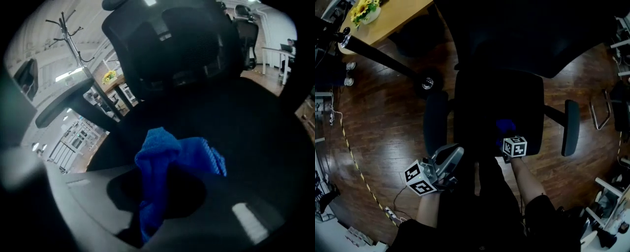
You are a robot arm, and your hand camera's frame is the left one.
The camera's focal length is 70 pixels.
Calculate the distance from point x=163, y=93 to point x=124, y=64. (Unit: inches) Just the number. 9
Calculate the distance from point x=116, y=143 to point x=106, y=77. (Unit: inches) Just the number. 33
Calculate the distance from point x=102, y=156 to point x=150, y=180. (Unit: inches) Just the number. 8
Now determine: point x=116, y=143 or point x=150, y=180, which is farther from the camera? point x=116, y=143
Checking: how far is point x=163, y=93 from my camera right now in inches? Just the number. 13
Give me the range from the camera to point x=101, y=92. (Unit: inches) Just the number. 19
